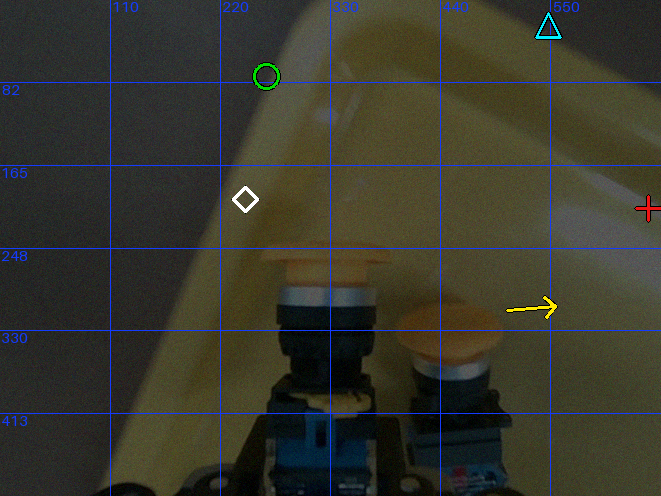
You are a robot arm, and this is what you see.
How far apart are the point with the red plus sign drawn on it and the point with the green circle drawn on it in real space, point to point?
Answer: Approximately 156 mm.
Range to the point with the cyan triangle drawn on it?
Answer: Approximately 178 mm.
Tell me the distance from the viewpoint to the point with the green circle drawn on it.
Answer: Approximately 189 mm.
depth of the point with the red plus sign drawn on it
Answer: Approximately 187 mm.
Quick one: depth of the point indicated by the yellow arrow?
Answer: Approximately 197 mm.
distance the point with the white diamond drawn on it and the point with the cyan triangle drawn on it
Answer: Approximately 126 mm.
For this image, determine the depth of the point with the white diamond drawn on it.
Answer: Approximately 170 mm.
